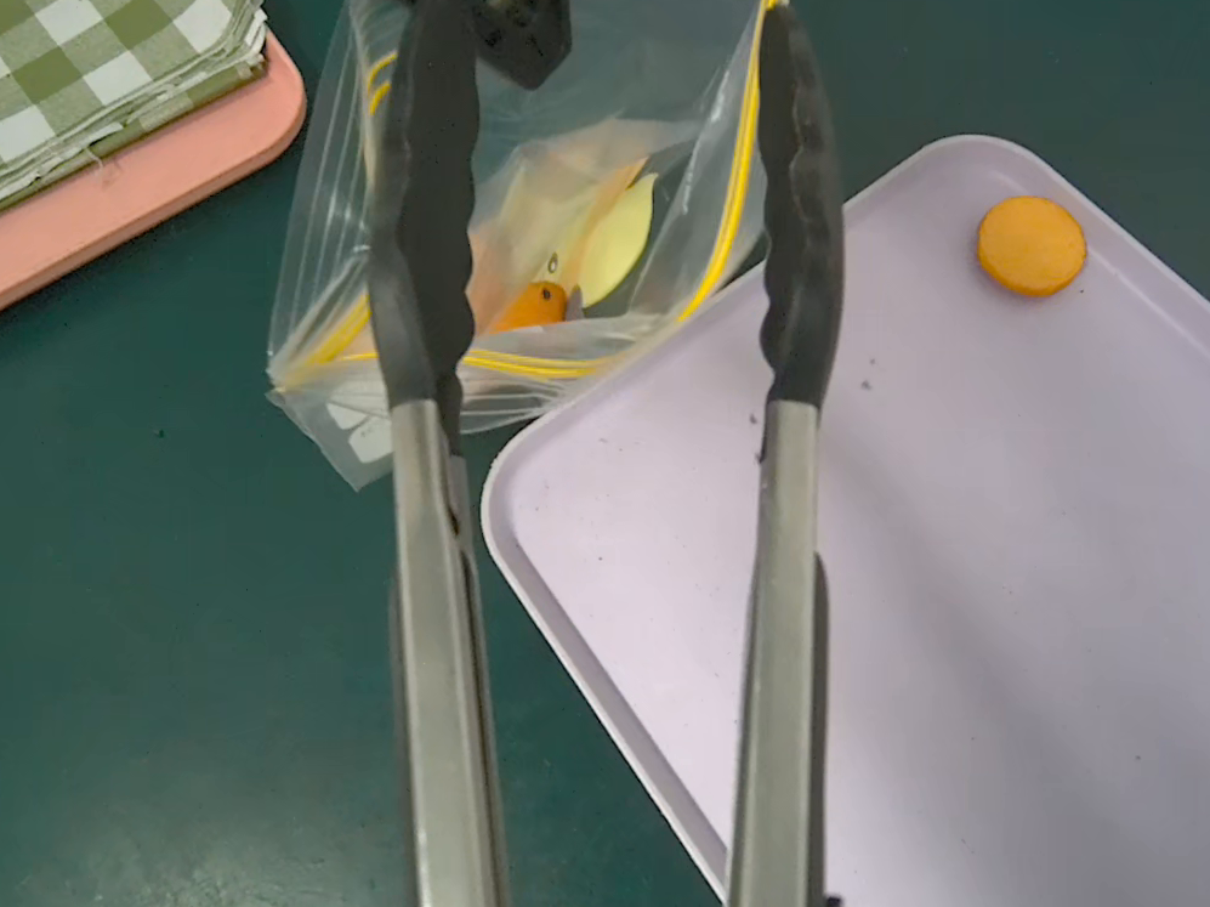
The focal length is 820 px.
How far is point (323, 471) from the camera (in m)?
0.317
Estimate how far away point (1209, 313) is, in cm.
32.2
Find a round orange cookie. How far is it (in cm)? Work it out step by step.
Pixel: (1033, 244)
Opposite edges: (993, 208), (1068, 283)
Apparent size = √((1068 - 993)² + (283 - 208)²) = 106 px
Actual size ≈ 4.1 cm
Depth = focal length × actual size / apparent size = 820 × 4.1 / 106 = 31.7 cm
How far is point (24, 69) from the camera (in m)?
0.381
